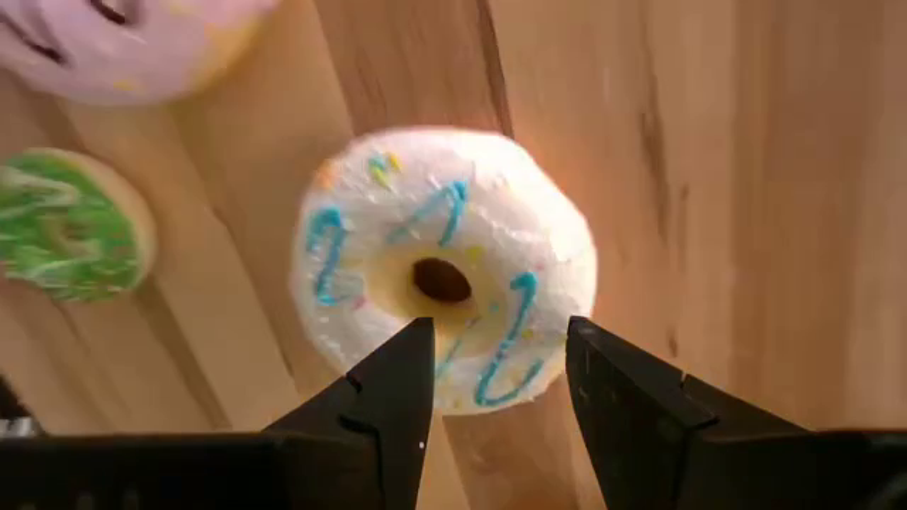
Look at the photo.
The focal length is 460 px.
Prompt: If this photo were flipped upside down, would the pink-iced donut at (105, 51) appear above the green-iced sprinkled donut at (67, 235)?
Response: No.

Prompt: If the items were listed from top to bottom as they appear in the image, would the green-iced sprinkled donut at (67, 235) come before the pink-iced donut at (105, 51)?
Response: No.

